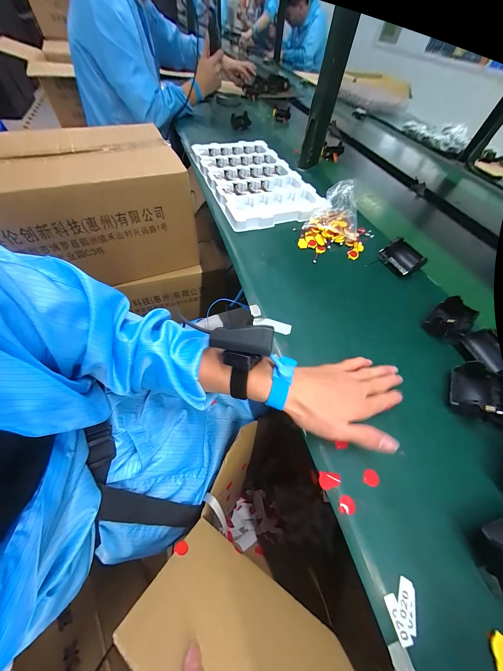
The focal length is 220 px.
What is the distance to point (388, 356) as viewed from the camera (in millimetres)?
333

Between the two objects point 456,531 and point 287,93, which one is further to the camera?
point 287,93

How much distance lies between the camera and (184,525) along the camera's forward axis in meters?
0.33

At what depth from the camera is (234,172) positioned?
59.6cm

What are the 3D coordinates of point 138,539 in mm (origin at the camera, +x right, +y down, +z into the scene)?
(-153, 276, 300)

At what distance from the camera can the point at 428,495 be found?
0.24m

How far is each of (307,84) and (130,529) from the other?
6.213 feet

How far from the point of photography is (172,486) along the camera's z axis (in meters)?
0.33

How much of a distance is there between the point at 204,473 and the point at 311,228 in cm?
51.6

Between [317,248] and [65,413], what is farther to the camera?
[317,248]

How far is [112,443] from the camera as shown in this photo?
0.29 m

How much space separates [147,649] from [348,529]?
216 mm

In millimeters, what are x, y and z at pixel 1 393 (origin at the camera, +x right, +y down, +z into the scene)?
(-181, 42, 161)

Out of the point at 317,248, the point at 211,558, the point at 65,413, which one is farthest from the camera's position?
the point at 317,248

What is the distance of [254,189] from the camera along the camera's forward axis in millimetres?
577

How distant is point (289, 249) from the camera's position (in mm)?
460

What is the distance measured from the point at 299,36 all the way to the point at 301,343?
1798 millimetres

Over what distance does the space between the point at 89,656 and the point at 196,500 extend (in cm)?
22.8

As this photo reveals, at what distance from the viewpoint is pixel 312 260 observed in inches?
17.37

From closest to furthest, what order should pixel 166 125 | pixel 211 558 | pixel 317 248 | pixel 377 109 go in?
pixel 211 558 → pixel 317 248 → pixel 166 125 → pixel 377 109

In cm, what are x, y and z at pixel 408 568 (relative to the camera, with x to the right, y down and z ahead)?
(14.9, 22.2, 21.1)

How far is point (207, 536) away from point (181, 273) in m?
0.63

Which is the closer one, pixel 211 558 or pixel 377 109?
pixel 211 558
